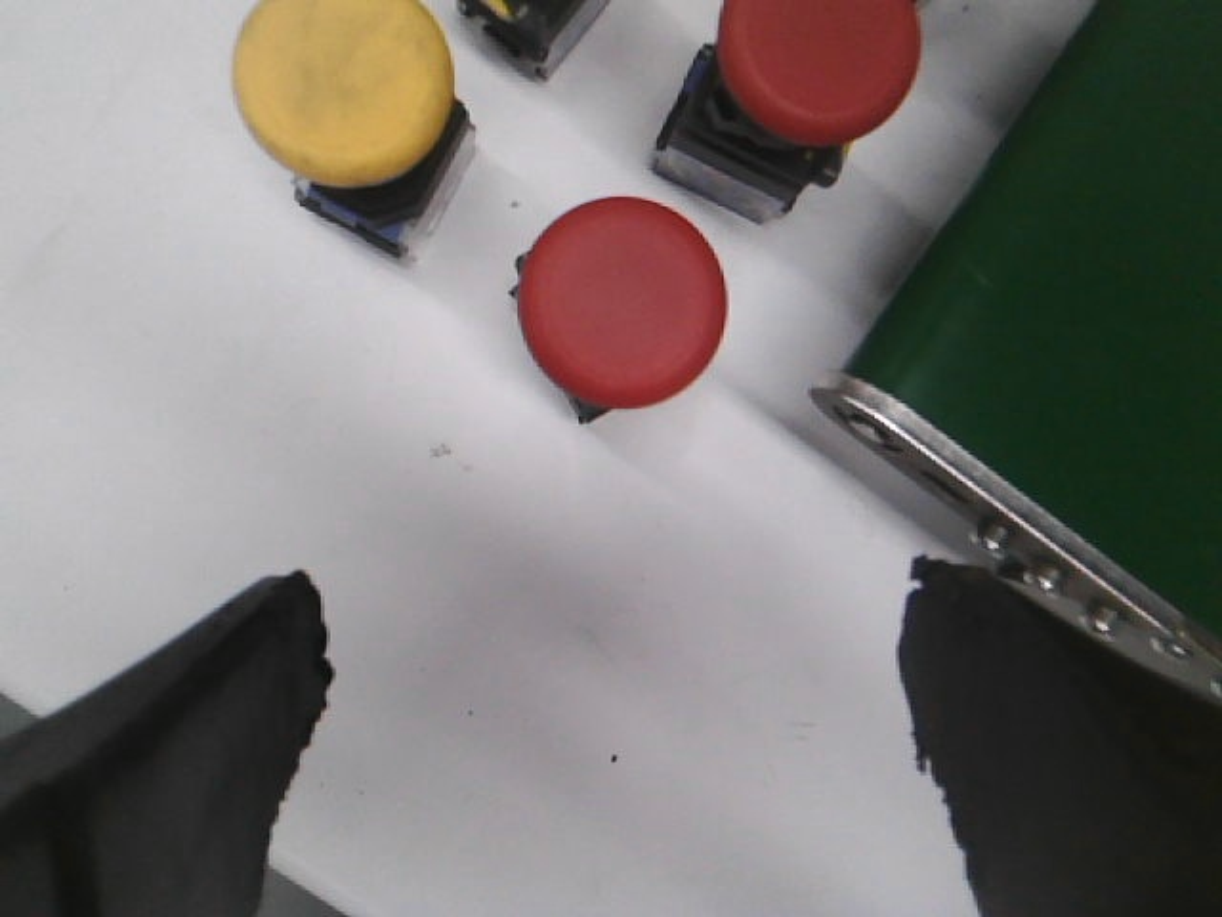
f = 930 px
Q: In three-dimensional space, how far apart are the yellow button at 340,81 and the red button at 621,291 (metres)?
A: 0.061 m
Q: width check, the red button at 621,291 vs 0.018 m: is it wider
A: yep
